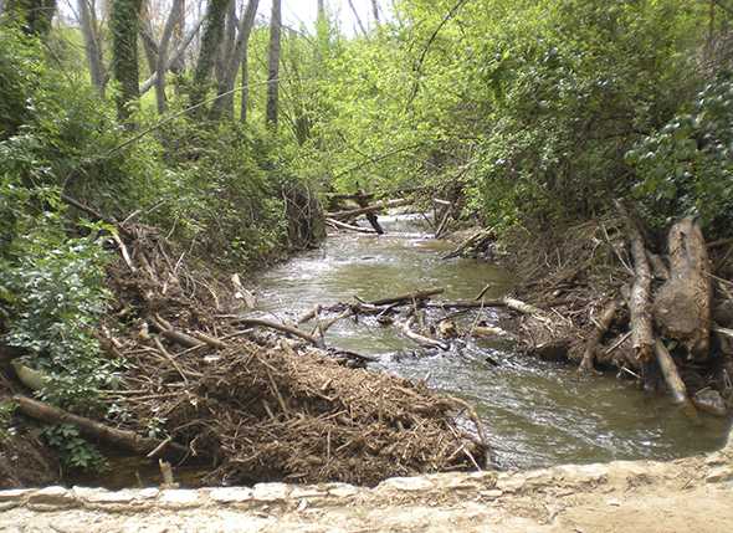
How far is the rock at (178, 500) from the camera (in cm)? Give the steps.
Edge pixels: (158, 499), (201, 499)
Actual size: about 23.1 cm
Apparent size = 201 - 158 = 43 px
Focal length: about 520 px
Depth = focal length * actual size / apparent size = 520 * 23.1 / 43 = 279.3 cm
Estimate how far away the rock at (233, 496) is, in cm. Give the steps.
Edge pixels: (209, 496), (252, 494)
Actual size: about 23.9 cm
Apparent size = sqrt((252 - 209)^2 + (496 - 494)^2) = 43 px
Depth = focal length * actual size / apparent size = 520 * 23.9 / 43 = 289.0 cm
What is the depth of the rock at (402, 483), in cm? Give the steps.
Edge pixels: (378, 487), (433, 484)
Actual size: about 31.8 cm
Apparent size = sqrt((433 - 378)^2 + (487 - 484)^2) = 55 px
Depth = focal length * actual size / apparent size = 520 * 31.8 / 55 = 300.7 cm
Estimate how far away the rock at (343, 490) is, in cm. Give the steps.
Edge pixels: (328, 490), (358, 493)
Actual size: about 16.9 cm
Apparent size = sqrt((358 - 328)^2 + (493 - 490)^2) = 30 px
Depth = focal length * actual size / apparent size = 520 * 16.9 / 30 = 292.9 cm
